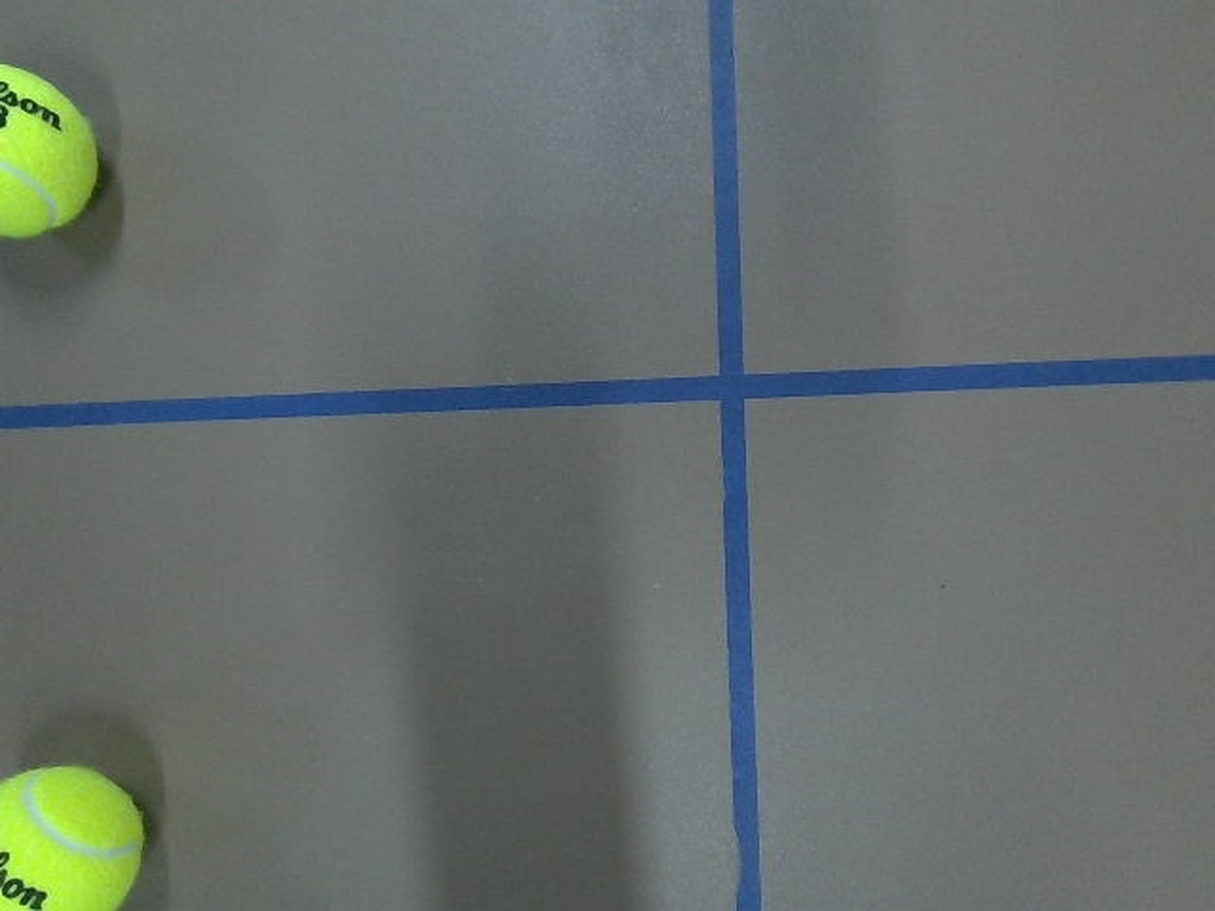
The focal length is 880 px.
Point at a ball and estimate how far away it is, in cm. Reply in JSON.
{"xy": [48, 147], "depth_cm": 34.8}
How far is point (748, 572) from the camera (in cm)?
36.1
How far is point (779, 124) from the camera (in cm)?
36.3
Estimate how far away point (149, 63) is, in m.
0.39
